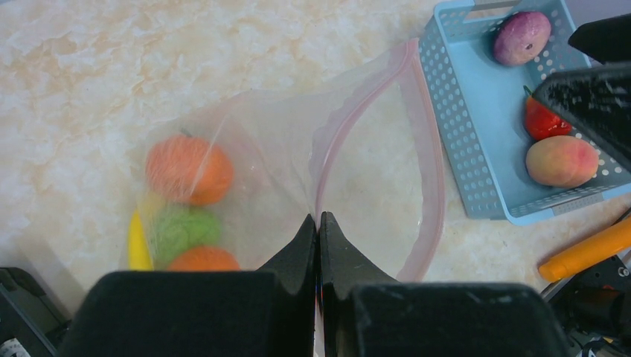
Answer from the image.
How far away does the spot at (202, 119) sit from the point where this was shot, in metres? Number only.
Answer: 0.411
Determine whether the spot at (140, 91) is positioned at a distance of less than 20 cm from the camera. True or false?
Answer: False.
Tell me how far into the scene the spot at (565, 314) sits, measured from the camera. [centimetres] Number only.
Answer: 44.0
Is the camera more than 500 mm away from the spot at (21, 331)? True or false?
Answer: False.
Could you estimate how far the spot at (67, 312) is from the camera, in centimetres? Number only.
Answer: 34.6
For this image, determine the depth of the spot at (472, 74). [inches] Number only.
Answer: 19.6
